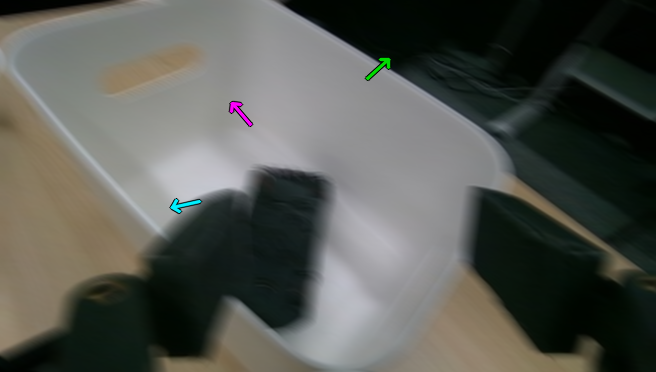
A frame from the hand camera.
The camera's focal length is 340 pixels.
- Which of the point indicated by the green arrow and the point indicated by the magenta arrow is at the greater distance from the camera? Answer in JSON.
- {"estimate": "point indicated by the green arrow"}
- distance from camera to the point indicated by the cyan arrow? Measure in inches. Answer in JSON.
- {"estimate_in": 11.9}
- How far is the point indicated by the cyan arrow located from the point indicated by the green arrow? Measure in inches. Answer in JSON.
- {"estimate_in": 69.0}
